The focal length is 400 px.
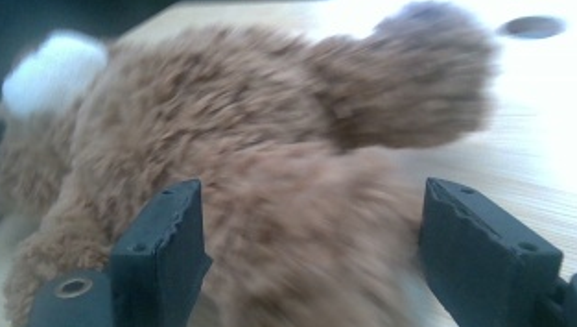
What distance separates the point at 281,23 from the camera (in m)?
0.508

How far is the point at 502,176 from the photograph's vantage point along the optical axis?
23.7 centimetres

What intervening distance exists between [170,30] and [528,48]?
18.08 inches

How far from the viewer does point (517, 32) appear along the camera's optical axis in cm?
36.3

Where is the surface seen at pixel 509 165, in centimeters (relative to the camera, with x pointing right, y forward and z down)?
(13.2, 24.3, 0.1)

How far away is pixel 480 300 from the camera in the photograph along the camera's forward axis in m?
0.075

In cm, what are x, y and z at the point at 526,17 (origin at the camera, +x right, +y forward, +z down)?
(21.9, 38.0, -13.4)

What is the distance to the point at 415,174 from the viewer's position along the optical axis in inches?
9.94

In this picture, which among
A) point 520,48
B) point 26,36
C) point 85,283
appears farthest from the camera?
point 26,36

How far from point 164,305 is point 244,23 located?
51.7cm

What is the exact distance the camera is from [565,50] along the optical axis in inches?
12.76

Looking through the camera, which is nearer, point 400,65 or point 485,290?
point 485,290

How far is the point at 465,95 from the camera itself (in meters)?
0.183

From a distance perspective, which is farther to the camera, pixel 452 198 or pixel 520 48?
pixel 520 48

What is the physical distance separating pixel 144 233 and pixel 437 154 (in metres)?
0.228

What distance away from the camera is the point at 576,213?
208mm

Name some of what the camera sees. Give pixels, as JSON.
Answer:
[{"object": "bear", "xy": [303, 268]}]

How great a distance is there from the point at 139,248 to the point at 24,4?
1.287 m
